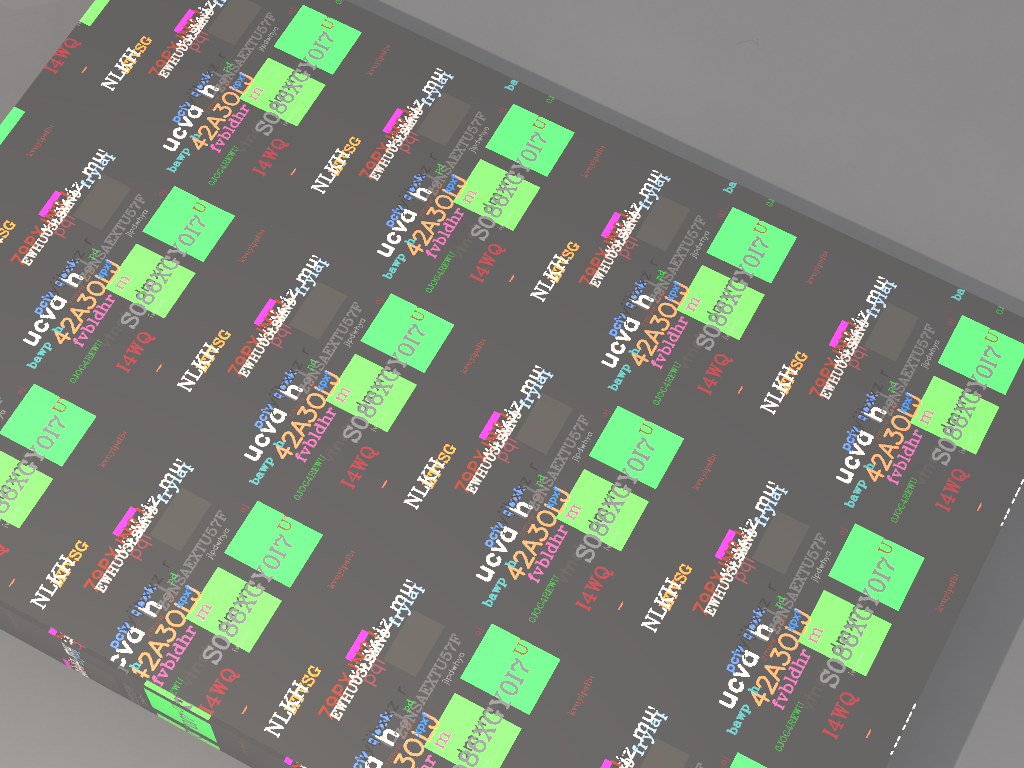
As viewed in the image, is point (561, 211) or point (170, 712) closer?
point (170, 712)

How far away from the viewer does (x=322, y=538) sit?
47.3cm

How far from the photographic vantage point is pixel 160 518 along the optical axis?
1.556 feet

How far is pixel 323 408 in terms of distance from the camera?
48.6cm

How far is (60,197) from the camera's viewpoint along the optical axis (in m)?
0.508

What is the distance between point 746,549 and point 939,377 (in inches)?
2.42

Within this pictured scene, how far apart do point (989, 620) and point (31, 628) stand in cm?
21.2

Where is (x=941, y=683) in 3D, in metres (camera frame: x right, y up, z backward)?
(0.095, -0.066, -0.486)

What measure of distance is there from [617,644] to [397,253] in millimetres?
106

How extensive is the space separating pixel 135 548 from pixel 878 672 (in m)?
0.161

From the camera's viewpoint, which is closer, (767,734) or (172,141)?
(767,734)

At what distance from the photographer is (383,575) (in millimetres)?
469

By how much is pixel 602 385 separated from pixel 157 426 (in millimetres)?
99

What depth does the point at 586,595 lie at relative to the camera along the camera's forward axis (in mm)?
468

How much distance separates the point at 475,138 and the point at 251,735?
0.152 m

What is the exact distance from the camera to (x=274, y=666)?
460 millimetres

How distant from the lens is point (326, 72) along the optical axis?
1.718 ft

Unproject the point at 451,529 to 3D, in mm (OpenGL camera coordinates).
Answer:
(-13, -32, -474)

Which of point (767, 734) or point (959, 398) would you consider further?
point (959, 398)

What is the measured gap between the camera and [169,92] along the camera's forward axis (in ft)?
1.708

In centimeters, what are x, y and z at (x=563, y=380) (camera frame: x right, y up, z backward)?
(1.2, 0.1, -49.0)
